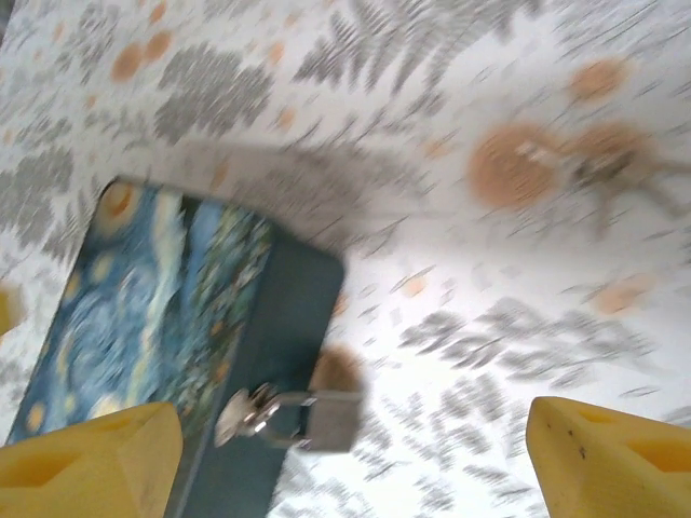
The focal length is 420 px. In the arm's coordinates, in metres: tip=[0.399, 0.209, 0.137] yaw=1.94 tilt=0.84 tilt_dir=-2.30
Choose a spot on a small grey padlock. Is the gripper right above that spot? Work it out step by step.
Small grey padlock: at (343, 417)
Where the gripper would land: (468, 398)
Gap right in the picture ~ -0.060 m
Gap up in the picture ~ -0.008 m
Picture right, in the arm's axes = (cos(yaw), sin(yaw)) = (cos(1.94), sin(1.94)) = (-0.361, 0.933)
Picture up, in the arm's axes = (-sin(yaw), cos(yaw)) = (-0.933, -0.361)
Move = gap right * picture right + gap up * picture up = -0.060 * (-0.361, 0.933) + (-0.008) * (-0.933, -0.361) = (0.029, -0.053) m
Goal = tip + move = (0.399, 0.209) + (0.029, -0.053) = (0.428, 0.156) m
Distance to move = sqrt(0.029**2 + (-0.053)**2) = 0.060 m
Lined up (within 0.02 m)? 0.060 >= 0.02, so no
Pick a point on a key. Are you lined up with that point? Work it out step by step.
Key: at (607, 169)
Where the gripper would land: (468, 398)
Gap right in the picture ~ 0.074 m
Gap up in the picture ~ 0.100 m
Picture right, in the arm's axes = (cos(yaw), sin(yaw)) = (cos(1.94), sin(1.94)) = (-0.361, 0.933)
Picture up, in the arm's axes = (-sin(yaw), cos(yaw)) = (-0.933, -0.361)
Move = gap right * picture right + gap up * picture up = 0.074 * (-0.361, 0.933) + 0.100 * (-0.933, -0.361) = (-0.120, 0.033) m
Goal = tip + move = (0.399, 0.209) + (-0.120, 0.033) = (0.279, 0.242) m
Distance to move = sqrt((-0.120)**2 + 0.033**2) = 0.124 m
Lined up (within 0.02 m)? 0.124 >= 0.02, so no
